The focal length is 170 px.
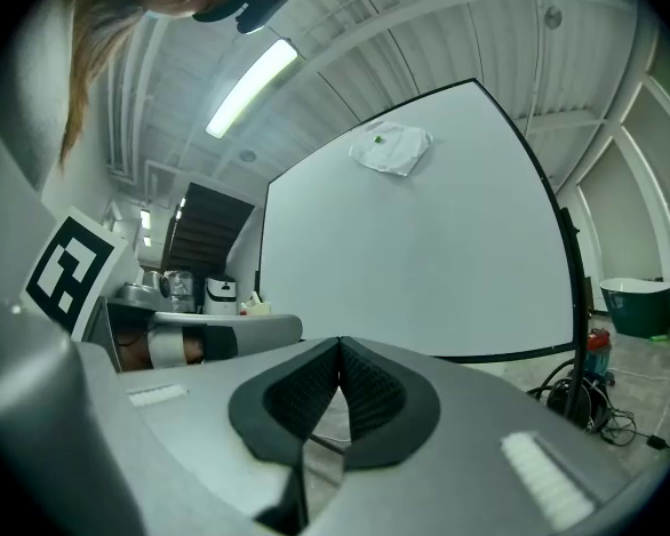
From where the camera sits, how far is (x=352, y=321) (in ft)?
1.631

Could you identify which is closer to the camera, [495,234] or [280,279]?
[495,234]

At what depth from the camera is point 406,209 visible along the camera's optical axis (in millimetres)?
429

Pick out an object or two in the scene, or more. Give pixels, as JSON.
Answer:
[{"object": "round green tub", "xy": [637, 308]}]

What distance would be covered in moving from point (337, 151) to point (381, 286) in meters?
0.566

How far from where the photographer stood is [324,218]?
24.18 inches

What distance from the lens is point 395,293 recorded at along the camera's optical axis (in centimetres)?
43.0

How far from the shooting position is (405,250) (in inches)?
16.65

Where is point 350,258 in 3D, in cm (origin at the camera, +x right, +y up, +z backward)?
(4.7, 2.8, -52.5)

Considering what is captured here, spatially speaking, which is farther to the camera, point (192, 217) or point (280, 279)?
point (192, 217)

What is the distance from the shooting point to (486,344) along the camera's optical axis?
28.2 cm

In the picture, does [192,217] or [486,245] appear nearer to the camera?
[486,245]

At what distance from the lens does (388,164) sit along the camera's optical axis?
1.532 feet

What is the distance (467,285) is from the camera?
0.325 metres

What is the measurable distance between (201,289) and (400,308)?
3.693m

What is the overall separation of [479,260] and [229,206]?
357.2 cm

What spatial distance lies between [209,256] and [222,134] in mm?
2997

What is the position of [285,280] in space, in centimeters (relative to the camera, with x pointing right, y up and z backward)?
(-20.9, -5.4, -71.1)
